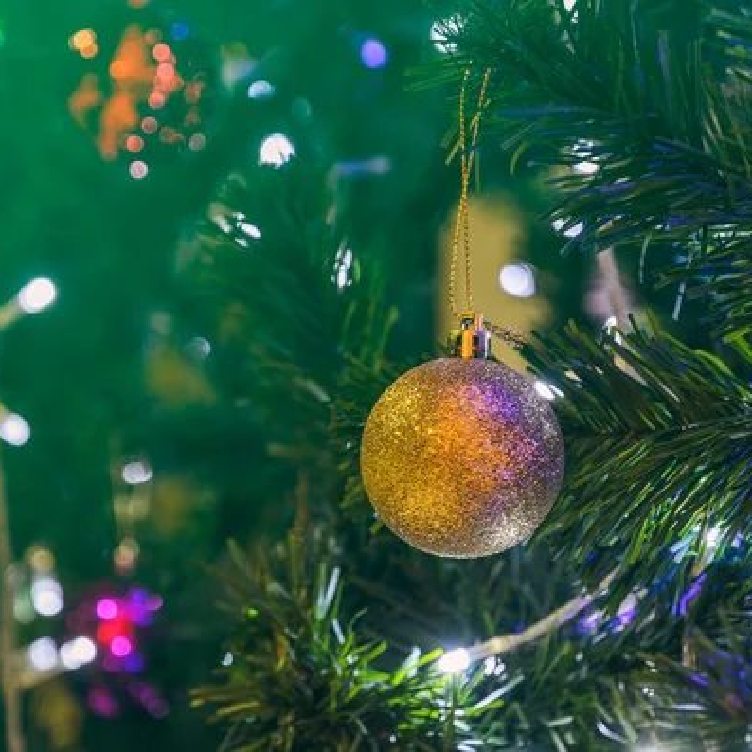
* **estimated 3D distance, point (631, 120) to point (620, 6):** 35 mm
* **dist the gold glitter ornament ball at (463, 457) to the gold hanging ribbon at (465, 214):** 82 mm
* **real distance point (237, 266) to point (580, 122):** 206 mm
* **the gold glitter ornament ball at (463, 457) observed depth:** 434 mm
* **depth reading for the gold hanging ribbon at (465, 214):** 470 mm
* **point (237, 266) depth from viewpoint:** 603 mm
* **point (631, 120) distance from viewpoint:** 410 mm
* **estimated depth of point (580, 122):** 425 mm
